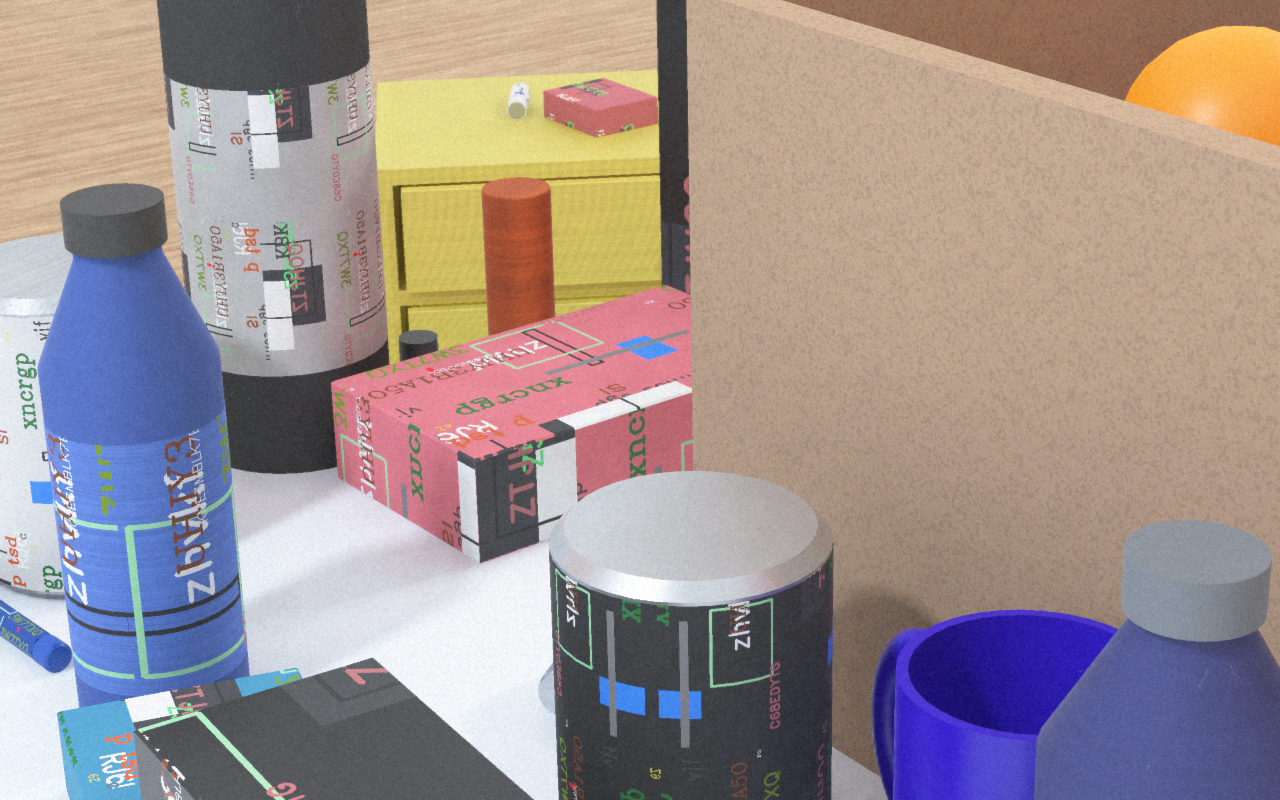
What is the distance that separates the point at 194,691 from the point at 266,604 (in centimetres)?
11.2

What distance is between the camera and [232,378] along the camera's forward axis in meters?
0.943

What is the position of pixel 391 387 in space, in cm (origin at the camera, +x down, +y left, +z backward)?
(-0.5, 9.2, -92.5)

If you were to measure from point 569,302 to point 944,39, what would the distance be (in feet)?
4.919

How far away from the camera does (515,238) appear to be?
1.016 metres

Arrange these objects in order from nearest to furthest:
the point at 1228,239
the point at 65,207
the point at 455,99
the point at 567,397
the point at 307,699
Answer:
the point at 1228,239 → the point at 307,699 → the point at 65,207 → the point at 567,397 → the point at 455,99

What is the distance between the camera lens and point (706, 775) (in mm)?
639

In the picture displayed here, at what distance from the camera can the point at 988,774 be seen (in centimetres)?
58.8

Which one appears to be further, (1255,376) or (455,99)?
(455,99)

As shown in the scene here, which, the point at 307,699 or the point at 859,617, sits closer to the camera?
the point at 307,699

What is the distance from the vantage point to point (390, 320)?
226.5 cm

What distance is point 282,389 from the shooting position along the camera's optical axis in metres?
0.940

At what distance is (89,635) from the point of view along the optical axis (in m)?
0.765

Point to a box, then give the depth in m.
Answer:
(522, 421), 0.893 m

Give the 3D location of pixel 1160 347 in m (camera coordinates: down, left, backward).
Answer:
(-0.013, -0.125, -0.604)

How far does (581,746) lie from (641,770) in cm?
2.0

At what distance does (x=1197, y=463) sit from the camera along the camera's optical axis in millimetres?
603

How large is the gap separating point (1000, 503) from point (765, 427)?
102 mm
